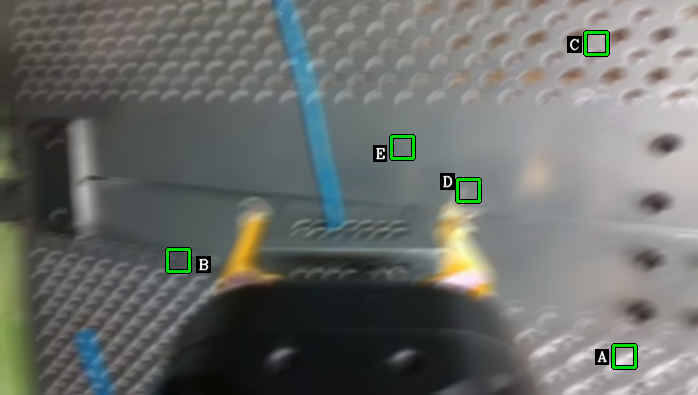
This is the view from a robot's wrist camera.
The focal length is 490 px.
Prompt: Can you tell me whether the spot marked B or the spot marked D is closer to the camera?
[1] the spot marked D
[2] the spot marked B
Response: 1

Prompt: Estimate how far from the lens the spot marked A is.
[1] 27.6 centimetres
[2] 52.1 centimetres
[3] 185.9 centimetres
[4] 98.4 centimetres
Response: 1

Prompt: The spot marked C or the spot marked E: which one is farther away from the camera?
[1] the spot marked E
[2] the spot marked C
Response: 1

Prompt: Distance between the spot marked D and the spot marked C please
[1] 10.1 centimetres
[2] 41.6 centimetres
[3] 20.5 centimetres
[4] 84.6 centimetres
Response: 1

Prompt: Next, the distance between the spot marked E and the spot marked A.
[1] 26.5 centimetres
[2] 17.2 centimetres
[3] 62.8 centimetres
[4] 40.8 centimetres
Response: 2

